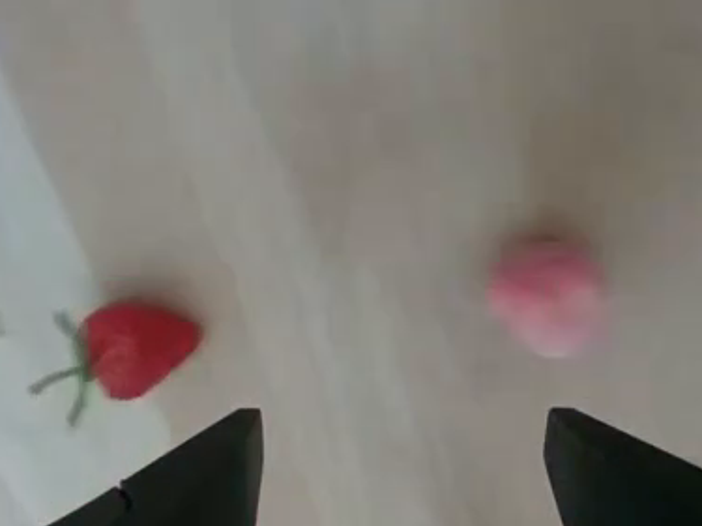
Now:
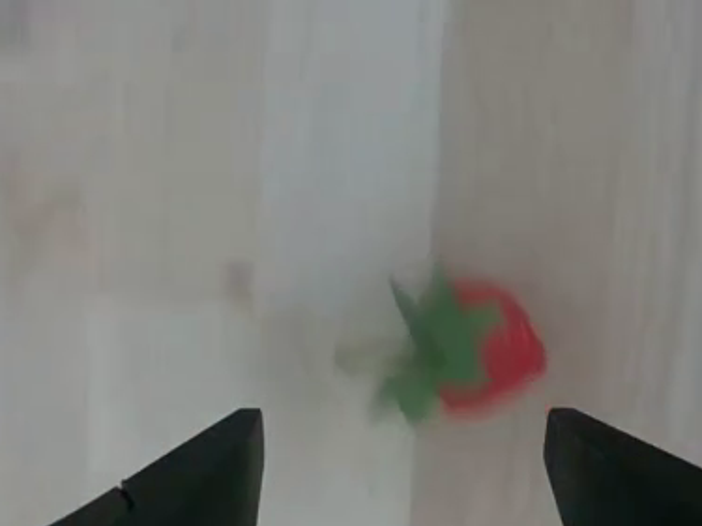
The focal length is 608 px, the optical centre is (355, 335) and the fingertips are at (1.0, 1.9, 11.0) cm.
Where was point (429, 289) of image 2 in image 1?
[88, 314]
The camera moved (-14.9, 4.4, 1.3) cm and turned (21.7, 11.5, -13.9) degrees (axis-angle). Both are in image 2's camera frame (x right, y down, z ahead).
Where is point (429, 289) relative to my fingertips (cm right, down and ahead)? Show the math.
In image 1: (88, 314)
Lens distortion: small
Without the rotation = (88, 314) rotated by (-21.7, -11.5, 13.9) degrees = (-104, 470)
Shift in x = -104 - 429 = -533 px
Pixels from centre = -104 - 355 = -459 px
Depth = (focal length · move right - pixels from centre · move ahead) / shift = (608 · (-14.9) - (-459) · 1.3) / (-533) = (-9059.2 - (-596.7)) / (-533) = -8462.5 / (-533) = 15.9 cm
Right of the camera = (x - centre x) · depth / focal length = (429 - 355) · 15.9 / 608 = 1.9 cm
Down from the camera = (y - centre y) · depth / focal length = (289 - 335) · 15.9 / 608 = -1.2 cm
From the fingertips = (right, down, depth) - fingertips = (1.9, -1.2, 15.9) - (1.0, 1.9, 11.0) = (0.9, -3.1, 4.9) cm
Would closing now pinch that exact spot? no
